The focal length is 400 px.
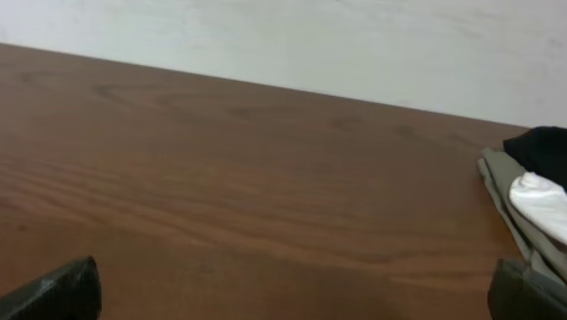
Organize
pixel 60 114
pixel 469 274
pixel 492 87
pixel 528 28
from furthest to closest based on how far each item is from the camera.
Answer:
pixel 492 87, pixel 528 28, pixel 60 114, pixel 469 274

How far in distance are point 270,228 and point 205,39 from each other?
35.6 cm

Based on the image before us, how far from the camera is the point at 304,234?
13.85 inches

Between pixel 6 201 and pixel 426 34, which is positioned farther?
pixel 426 34

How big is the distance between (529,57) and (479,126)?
0.12 metres

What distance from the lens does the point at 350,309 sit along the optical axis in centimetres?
29.2

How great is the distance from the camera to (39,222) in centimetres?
33.2

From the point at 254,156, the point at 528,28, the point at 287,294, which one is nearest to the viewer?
the point at 287,294

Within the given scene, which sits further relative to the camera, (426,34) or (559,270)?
(426,34)

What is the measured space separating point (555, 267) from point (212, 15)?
0.51 meters

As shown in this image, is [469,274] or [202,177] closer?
[469,274]

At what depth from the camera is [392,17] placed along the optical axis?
1.759 feet

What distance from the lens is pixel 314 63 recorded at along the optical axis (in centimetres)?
58.6

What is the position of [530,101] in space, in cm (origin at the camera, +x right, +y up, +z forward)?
(36.2, 8.6, 56.5)

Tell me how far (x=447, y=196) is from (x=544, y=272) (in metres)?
0.12

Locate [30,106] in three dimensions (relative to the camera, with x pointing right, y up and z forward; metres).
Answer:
(-0.310, 0.066, 0.488)

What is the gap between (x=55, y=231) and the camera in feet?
1.07

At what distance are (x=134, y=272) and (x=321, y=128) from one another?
30.0 cm

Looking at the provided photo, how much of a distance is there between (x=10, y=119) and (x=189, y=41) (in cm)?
25.8

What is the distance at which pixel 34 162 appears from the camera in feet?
1.30

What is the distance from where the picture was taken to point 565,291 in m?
0.07

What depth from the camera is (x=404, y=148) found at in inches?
19.53

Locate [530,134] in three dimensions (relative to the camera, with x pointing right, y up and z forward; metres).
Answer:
(0.304, 0.032, 0.477)
